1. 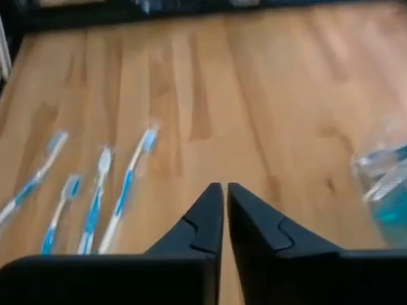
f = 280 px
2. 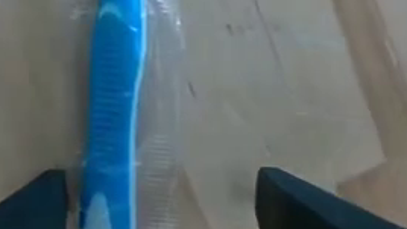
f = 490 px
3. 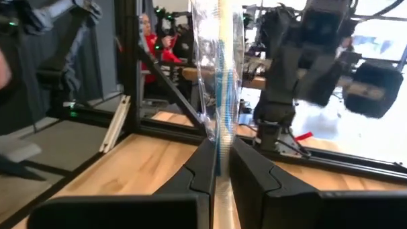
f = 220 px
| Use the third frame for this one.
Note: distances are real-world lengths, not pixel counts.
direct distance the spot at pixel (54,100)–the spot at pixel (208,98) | 27.1 inches |
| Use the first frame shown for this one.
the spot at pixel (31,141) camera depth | 14.6 inches |
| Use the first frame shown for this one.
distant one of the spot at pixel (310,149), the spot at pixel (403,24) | The spot at pixel (403,24) |
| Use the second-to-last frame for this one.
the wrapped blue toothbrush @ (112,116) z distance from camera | 3.7 inches |
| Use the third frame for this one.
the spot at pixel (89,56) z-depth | 113.9 inches |
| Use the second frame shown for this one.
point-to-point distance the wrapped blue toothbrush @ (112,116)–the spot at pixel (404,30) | 2.5 inches |
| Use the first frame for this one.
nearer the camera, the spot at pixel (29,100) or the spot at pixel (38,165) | The spot at pixel (38,165) |
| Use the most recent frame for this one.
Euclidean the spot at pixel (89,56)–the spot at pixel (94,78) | 13.2 inches |
